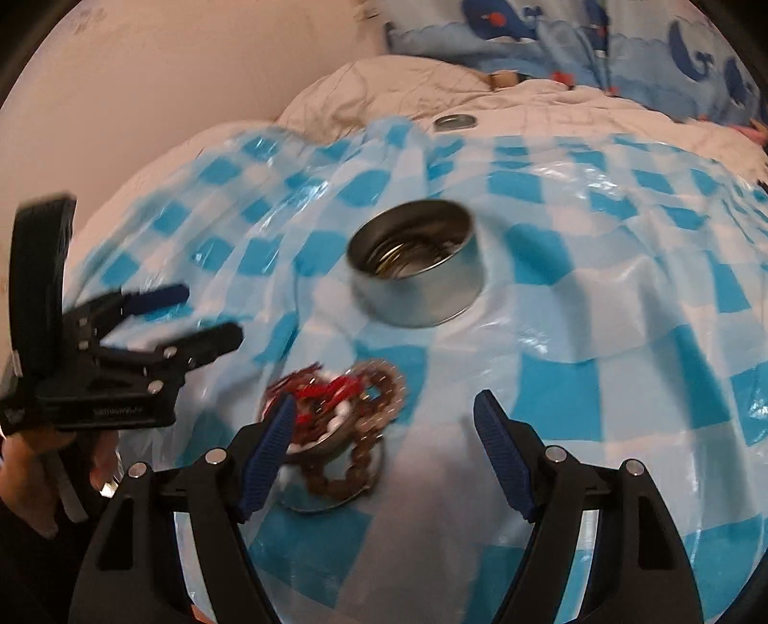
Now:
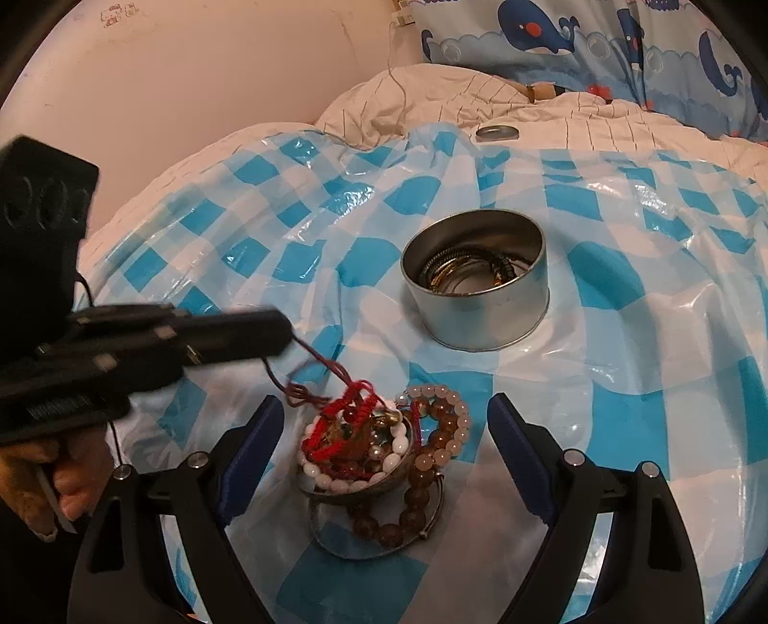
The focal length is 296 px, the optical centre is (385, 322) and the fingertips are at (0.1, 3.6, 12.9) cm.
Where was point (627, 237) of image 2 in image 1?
[565, 218]
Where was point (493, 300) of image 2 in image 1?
[427, 282]
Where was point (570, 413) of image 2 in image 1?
[499, 379]
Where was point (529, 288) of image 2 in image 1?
[458, 270]
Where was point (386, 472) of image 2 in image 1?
[329, 432]
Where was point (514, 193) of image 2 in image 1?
[460, 181]
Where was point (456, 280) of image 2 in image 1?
[401, 264]
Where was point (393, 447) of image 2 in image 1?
[337, 411]
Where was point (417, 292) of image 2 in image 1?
[363, 278]
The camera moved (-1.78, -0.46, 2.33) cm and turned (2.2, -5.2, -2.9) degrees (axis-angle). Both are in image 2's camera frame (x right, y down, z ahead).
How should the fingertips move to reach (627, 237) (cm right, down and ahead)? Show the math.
Match in image 1: (565, 218)
Lens distortion: too large to triangulate
Estimated depth ≈ 17.0 cm
Right of the camera ≈ 19.4 cm
Down from the camera ≈ -6.8 cm
From the fingertips = (right, down, depth) - fingertips = (19.4, -6.8, 17.0) - (0.1, 3.6, 12.9) = (19.3, -10.4, 4.1) cm
Between the fingers? no
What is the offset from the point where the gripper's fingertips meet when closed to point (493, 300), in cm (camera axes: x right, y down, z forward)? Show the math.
Match in image 1: (427, 282)
Lens distortion: too large to triangulate
Estimated depth ≈ 14.9 cm
Right of the camera ≈ 5.7 cm
Down from the camera ≈ -1.1 cm
From the fingertips = (right, down, depth) - fingertips = (5.7, -1.1, 14.9) - (0.1, 3.6, 12.9) = (5.6, -4.7, 2.0) cm
Between the fingers? no
